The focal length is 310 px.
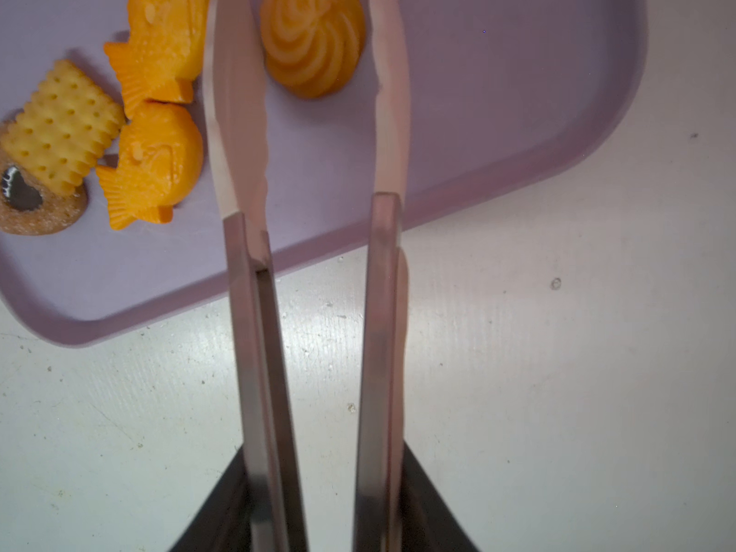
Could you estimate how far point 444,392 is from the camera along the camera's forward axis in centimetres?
18.8

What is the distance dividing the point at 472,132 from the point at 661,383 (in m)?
0.16

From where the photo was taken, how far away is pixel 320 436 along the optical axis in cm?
19.6

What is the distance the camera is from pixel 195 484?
0.684 ft

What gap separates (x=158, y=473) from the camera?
0.20 m

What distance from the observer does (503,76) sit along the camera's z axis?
139mm

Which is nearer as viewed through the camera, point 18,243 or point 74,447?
point 18,243

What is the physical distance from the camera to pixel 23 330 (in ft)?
0.55

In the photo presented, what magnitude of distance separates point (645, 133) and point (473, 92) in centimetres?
7.5

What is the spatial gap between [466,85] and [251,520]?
0.529 feet

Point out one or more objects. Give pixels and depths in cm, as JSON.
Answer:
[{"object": "swirl", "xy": [312, 45], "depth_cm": 11.8}, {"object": "heart-centred round", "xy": [24, 205], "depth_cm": 13.7}, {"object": "yellow cracker", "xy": [61, 127], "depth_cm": 12.6}]

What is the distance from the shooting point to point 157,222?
0.459 feet

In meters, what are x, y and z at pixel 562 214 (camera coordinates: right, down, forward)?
(0.089, -0.027, 0.158)

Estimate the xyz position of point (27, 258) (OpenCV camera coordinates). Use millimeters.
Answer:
(-196, -9, 154)

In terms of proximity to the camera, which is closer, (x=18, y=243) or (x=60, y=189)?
(x=60, y=189)

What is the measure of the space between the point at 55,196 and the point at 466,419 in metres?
0.25

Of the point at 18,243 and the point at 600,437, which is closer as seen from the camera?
the point at 18,243

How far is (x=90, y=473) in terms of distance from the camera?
8.07 inches
